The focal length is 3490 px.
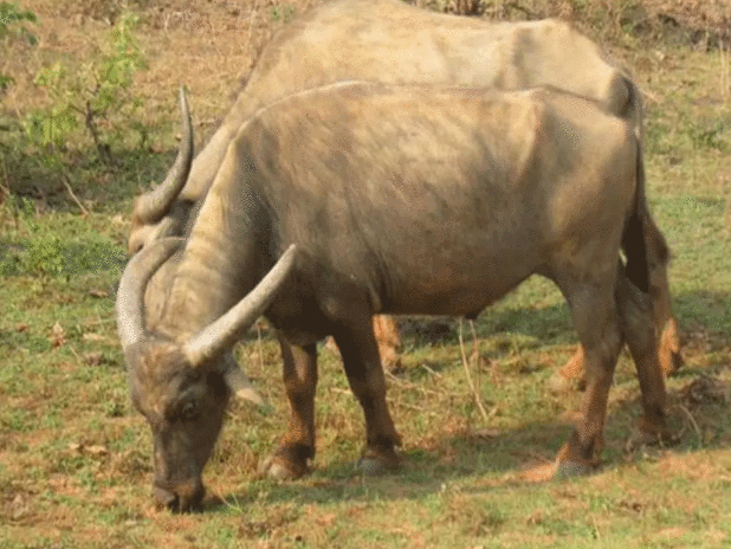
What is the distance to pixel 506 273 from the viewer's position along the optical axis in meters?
14.7

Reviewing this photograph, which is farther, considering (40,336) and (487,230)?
(40,336)

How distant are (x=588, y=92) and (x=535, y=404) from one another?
1.52 metres

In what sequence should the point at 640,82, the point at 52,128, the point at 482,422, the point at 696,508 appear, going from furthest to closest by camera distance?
the point at 640,82 → the point at 52,128 → the point at 482,422 → the point at 696,508

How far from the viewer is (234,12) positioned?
29.4 m

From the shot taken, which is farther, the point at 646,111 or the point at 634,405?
the point at 646,111

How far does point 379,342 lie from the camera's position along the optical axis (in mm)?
18030

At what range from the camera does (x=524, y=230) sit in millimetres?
14592

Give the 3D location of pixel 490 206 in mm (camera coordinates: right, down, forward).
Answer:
(520, -284, 14569)

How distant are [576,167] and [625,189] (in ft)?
1.03

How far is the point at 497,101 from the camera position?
1482 cm

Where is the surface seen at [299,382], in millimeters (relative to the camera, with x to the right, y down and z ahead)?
(-284, 468, 15093)

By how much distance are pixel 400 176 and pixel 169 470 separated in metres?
1.78

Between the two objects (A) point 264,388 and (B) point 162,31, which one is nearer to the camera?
(A) point 264,388

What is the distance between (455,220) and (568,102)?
76cm

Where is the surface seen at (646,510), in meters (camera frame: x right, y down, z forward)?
(1.09, 0.91, 13.51)

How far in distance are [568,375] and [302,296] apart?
3.17 m

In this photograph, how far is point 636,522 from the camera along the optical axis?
1328cm

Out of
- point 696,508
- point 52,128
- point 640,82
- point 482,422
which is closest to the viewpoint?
point 696,508

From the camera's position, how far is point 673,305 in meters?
19.2

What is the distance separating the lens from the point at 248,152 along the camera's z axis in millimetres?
14550

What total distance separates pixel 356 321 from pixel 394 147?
75 cm

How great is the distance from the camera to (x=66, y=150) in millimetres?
23557
